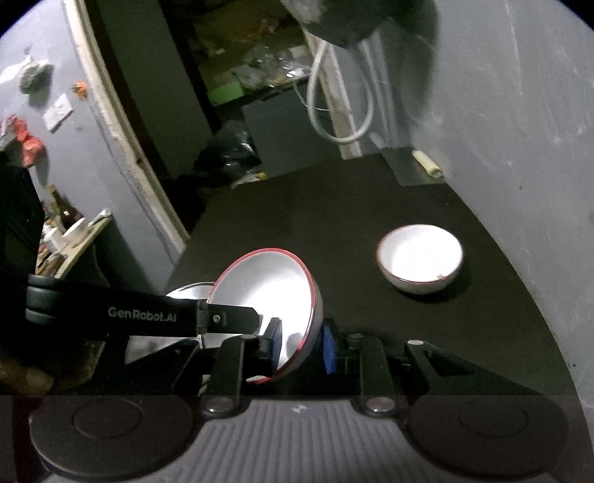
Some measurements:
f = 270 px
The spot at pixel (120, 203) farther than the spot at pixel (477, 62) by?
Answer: By about 70 centimetres.
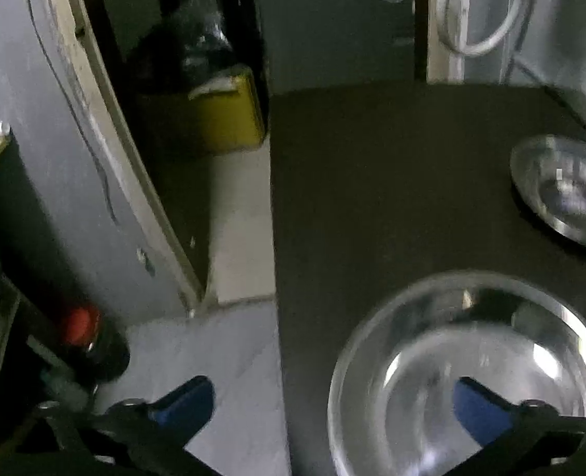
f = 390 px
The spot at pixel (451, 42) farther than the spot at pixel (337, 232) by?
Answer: By about 26 centimetres.
